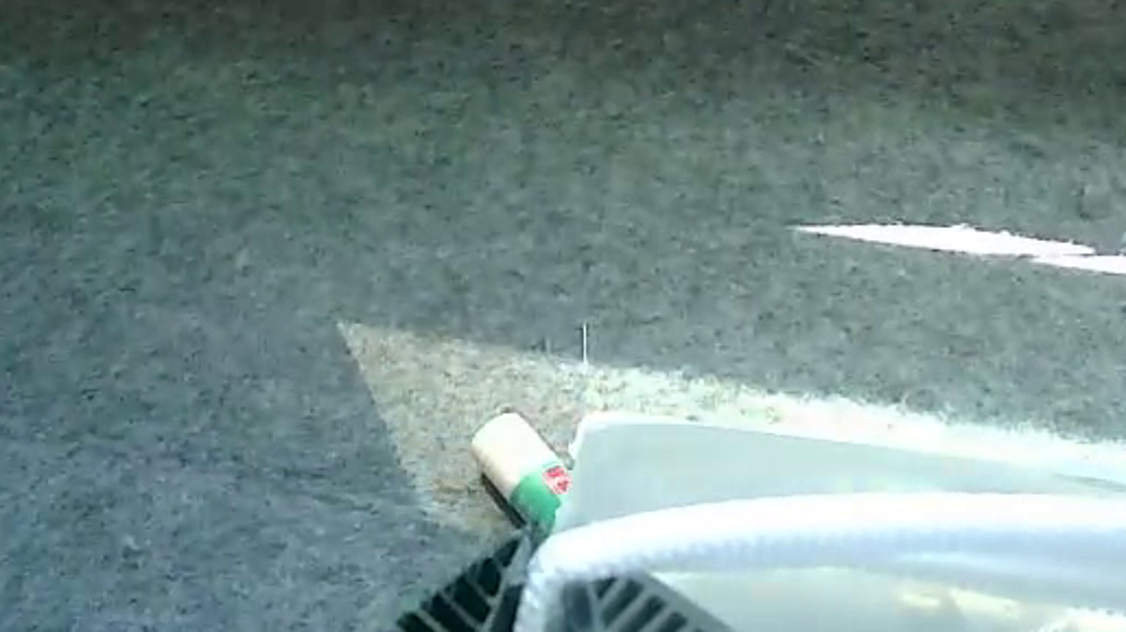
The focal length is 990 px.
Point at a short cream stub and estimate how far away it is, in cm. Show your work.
Location: (512, 464)
Opposite edges: (495, 495), (551, 449)
Apparent span = √((551 - 495)² + (495 - 449)²) = 72 px
Actual span ≈ 2.2 cm
Depth = focal length · actual span / apparent span = 990 · 2.2 / 72 = 30.2 cm
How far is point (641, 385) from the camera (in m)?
0.323
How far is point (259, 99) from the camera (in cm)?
39.5
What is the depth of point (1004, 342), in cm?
32.7
